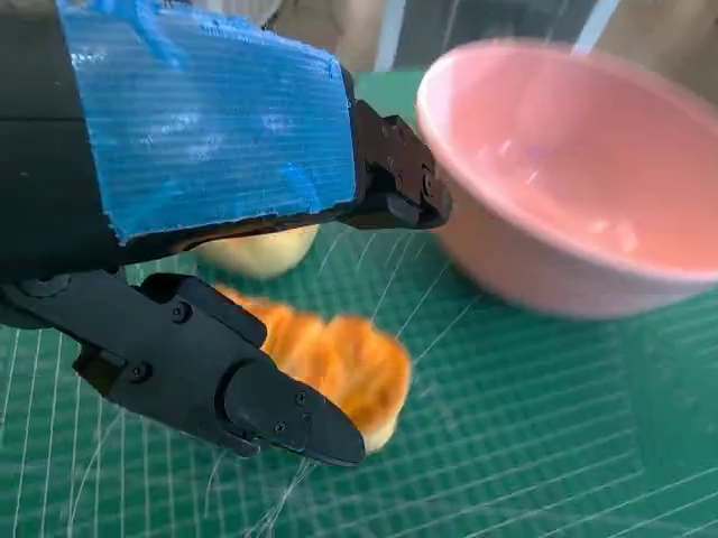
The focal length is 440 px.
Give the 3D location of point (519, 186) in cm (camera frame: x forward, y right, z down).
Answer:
(33.2, 12.3, -6.5)

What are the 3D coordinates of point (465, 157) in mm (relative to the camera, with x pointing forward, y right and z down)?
(310, 76, -81)

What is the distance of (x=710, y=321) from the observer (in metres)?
0.295

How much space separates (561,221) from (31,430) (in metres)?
0.339

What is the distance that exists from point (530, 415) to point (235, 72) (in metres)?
0.230

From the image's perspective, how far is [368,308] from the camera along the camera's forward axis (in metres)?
0.262

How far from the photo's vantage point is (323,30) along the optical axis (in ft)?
5.687

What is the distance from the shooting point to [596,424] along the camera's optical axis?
0.780ft

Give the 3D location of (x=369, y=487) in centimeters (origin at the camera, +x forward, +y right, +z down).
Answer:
(20.2, 0.6, 10.0)

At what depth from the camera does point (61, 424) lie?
19.9 centimetres

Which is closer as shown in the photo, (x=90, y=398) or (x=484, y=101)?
(x=90, y=398)

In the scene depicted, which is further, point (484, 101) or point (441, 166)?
point (484, 101)

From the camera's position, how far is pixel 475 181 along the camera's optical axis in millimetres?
196

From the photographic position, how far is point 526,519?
0.204 m

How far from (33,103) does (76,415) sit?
19.9cm

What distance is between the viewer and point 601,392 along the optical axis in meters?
0.250

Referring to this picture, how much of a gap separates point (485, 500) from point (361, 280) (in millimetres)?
136

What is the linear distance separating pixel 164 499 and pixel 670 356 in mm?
295

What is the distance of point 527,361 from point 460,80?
176 millimetres

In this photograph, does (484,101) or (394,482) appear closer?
(394,482)

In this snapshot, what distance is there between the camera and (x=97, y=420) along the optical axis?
20.2 cm
